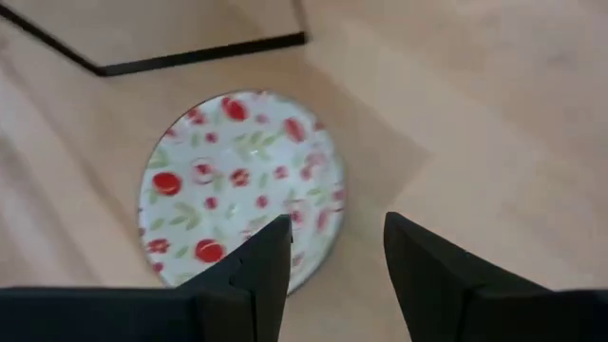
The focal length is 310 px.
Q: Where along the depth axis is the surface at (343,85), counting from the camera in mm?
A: 233 mm
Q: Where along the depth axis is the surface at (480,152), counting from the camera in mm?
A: 197 mm
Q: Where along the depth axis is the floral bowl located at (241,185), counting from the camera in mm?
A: 211 mm
